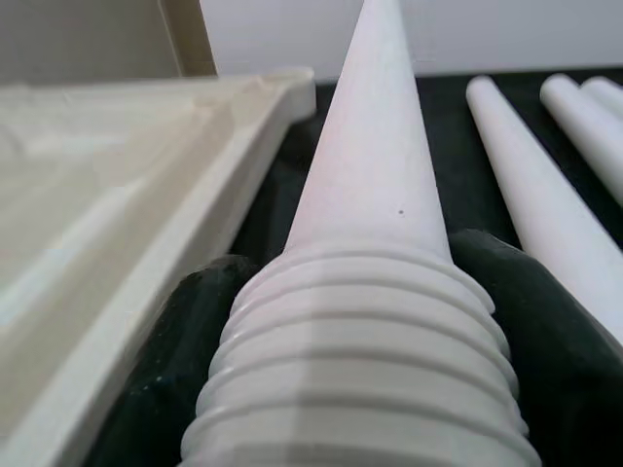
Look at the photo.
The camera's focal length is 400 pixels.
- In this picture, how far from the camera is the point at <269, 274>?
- 2.5 in.
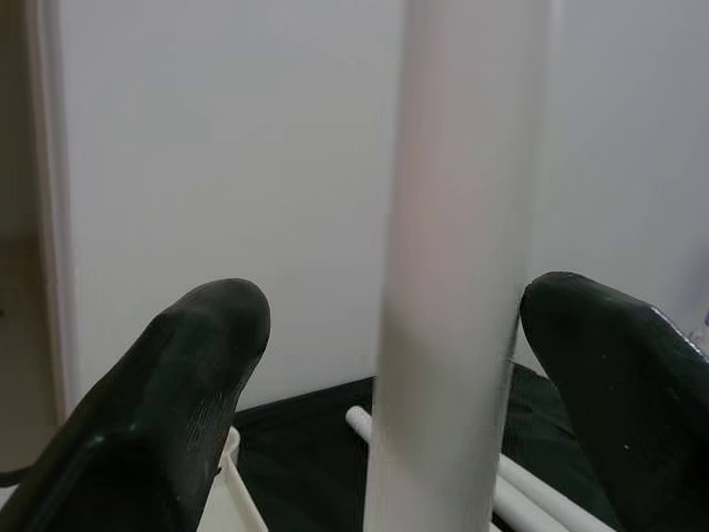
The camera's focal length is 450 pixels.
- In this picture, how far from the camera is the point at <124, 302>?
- 18.8 in.
